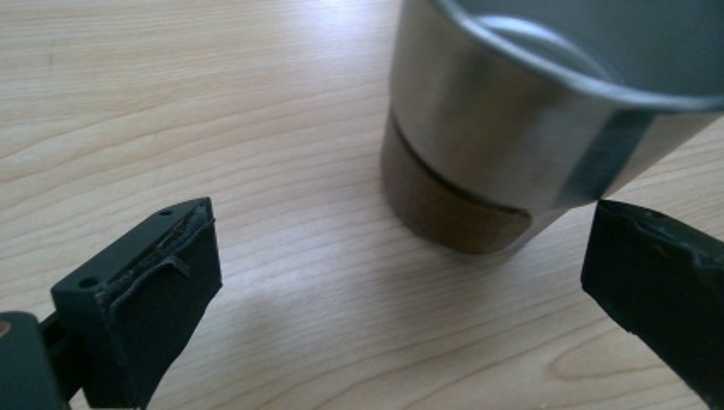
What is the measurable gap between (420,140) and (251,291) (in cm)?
7.3

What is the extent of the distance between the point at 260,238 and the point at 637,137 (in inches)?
4.31

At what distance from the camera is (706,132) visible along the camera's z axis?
16.4 cm

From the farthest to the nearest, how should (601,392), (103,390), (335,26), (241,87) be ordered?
1. (335,26)
2. (241,87)
3. (601,392)
4. (103,390)

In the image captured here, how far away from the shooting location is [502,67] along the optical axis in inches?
2.52

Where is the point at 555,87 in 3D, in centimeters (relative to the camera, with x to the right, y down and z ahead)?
(3.2, -1.9, 6.1)

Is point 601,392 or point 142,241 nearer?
point 142,241

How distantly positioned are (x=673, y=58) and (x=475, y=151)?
0.213ft

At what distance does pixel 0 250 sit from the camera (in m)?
0.123

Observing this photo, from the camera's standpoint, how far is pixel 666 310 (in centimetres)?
6.8

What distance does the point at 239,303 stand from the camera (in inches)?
4.74

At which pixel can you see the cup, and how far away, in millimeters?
(530, 128), 70 millimeters

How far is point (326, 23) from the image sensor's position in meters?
0.181

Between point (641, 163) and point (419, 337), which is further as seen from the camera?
point (419, 337)

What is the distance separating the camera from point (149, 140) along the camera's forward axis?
0.476 ft

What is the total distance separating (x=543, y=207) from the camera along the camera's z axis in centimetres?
9.3

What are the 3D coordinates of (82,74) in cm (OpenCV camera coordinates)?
(-12.0, -5.6, 15.8)

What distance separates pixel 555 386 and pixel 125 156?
172 millimetres
